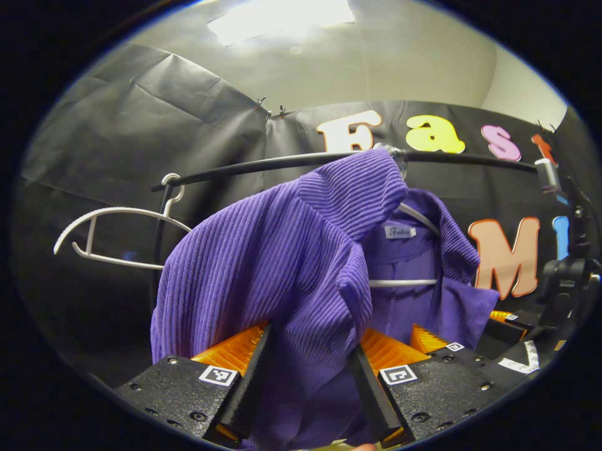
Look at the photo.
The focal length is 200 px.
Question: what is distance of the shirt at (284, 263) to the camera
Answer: approximately 11.4 cm

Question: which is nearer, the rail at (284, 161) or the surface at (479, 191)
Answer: the rail at (284, 161)

